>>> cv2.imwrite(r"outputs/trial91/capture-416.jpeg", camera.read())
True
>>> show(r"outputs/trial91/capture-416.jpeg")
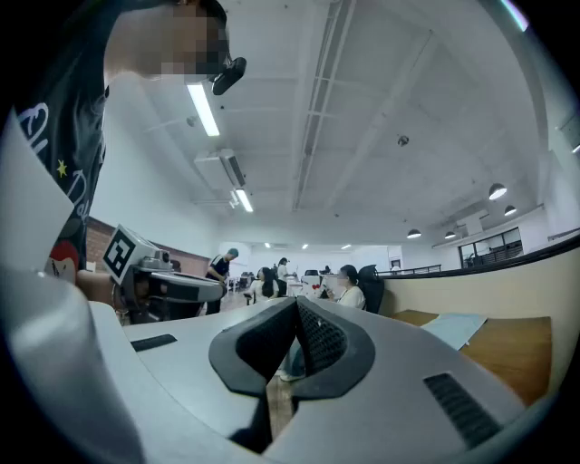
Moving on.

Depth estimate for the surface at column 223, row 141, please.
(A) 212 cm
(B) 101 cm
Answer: (A) 212 cm
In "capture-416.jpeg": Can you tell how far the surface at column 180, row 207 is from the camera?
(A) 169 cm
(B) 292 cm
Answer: (B) 292 cm
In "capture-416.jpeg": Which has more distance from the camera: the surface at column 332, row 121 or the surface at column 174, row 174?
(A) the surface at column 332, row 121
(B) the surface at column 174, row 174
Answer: (B) the surface at column 174, row 174
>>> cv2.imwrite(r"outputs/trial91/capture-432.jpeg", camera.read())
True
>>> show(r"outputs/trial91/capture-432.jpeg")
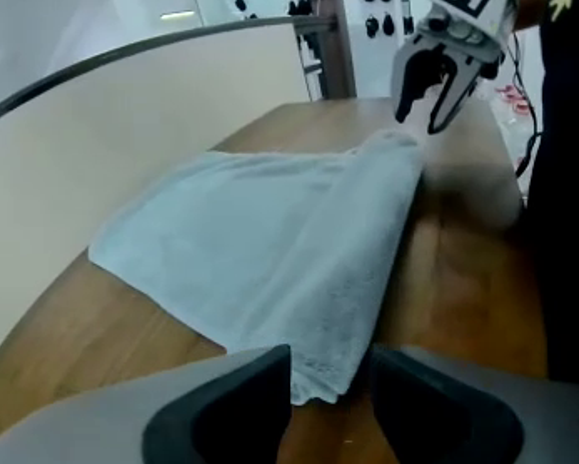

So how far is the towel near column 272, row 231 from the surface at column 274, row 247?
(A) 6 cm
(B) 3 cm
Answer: (B) 3 cm
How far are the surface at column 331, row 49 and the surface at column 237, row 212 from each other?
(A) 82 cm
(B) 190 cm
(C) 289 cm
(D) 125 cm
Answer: (D) 125 cm
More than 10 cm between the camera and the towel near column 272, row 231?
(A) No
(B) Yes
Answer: (B) Yes
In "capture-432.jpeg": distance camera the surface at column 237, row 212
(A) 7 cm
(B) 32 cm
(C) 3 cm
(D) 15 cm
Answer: (B) 32 cm
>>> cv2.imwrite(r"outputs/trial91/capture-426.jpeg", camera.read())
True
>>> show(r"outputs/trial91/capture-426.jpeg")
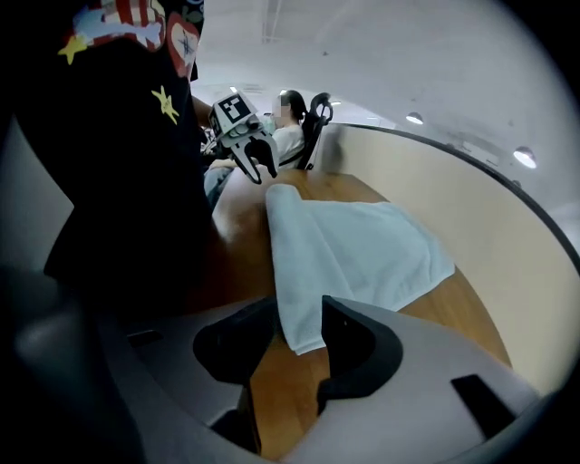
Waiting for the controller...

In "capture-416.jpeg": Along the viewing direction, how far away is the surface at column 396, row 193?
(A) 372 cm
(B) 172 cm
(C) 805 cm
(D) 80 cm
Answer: (A) 372 cm
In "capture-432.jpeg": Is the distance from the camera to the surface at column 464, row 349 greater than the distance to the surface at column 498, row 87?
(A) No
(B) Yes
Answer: (A) No
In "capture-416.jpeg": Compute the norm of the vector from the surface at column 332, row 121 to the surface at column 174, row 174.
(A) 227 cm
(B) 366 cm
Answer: (B) 366 cm
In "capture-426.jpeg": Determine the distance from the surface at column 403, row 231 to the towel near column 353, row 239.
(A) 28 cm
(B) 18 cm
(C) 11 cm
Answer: (B) 18 cm
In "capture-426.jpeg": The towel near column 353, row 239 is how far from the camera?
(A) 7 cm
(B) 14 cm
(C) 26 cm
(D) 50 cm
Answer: (C) 26 cm
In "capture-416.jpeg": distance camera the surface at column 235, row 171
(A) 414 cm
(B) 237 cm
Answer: (B) 237 cm
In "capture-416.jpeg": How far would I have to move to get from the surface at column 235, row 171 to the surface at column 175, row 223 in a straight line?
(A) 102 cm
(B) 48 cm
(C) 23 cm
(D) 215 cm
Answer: (D) 215 cm
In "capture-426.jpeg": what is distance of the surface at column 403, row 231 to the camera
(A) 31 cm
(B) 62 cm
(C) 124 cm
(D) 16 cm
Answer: (A) 31 cm
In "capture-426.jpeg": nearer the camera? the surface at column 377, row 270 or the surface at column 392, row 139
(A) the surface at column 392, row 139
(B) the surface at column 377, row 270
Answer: (B) the surface at column 377, row 270
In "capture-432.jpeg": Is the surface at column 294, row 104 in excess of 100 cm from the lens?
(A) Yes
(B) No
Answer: (B) No
